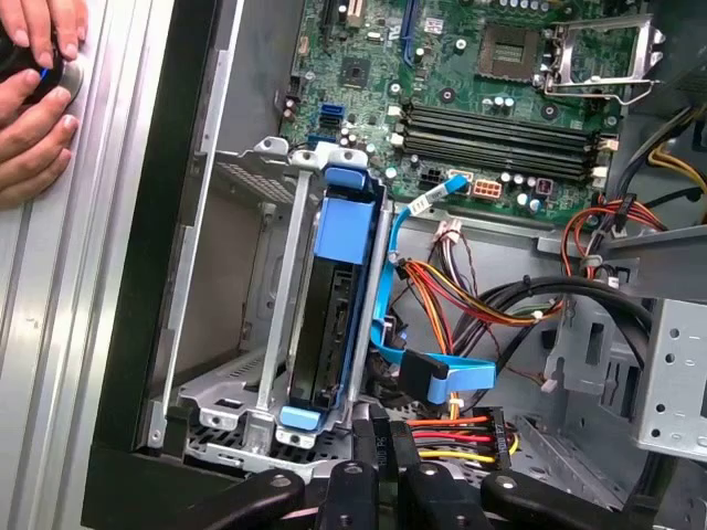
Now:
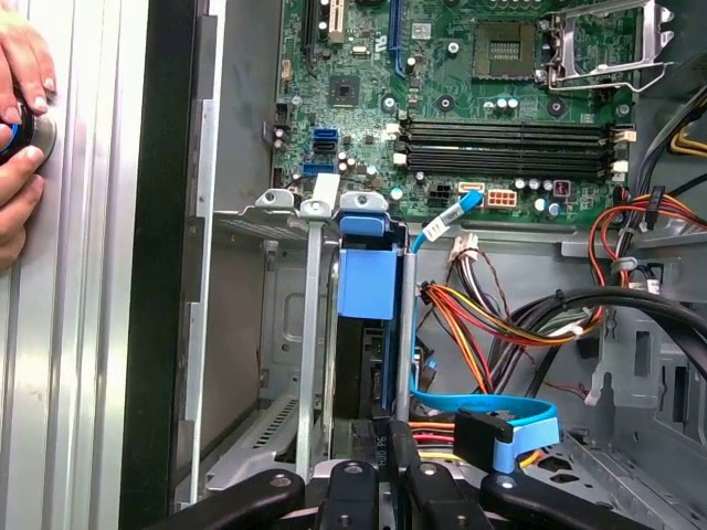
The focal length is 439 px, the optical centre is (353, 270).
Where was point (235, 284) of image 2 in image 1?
[230, 233]
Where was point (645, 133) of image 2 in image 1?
[630, 145]
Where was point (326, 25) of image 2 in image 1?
[345, 9]
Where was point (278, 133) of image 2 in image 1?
[289, 103]
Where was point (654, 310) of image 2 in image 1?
[608, 300]
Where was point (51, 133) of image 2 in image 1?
[78, 79]
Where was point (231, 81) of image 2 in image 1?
[249, 45]
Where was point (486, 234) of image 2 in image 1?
[470, 222]
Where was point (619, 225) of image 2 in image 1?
[593, 228]
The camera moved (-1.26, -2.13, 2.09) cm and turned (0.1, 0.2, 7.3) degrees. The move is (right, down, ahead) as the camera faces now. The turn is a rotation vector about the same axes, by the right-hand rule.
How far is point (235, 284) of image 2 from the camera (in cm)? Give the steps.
Same point in image 1: (230, 233)
Lens distortion: small
Corrected for the turn = (230, 233) rotated by (-0.1, -0.2, -7.3) degrees = (225, 250)
Disparity in y = 250 − 284 = -34 px
Pixels from centre = 250 − 270 = -20 px
Depth = (focal length × move down − pixels from centre × move ahead) ÷ disparity = (439 × (-2.13) − (-20) × 2.09) ÷ (-34) = (-935.07 − (-41.8)) ÷ (-34) = -893.27 ÷ (-34) = 26.3 cm
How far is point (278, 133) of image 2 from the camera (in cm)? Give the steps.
Same point in image 1: (289, 103)
Lens distortion: small
Corrected for the turn = (289, 103) rotated by (-0.1, -0.2, -7.3) degrees = (267, 113)
Disparity in y = 113 − 133 = -20 px
Pixels from centre = 113 − 270 = -157 px
Depth = (focal length × move down − pixels from centre × move ahead) ÷ disparity = (439 × (-2.13) − (-157) × 2.09) ÷ (-20) = (-935.07 − (-328.13)) ÷ (-20) = -606.94 ÷ (-20) = 30.3 cm
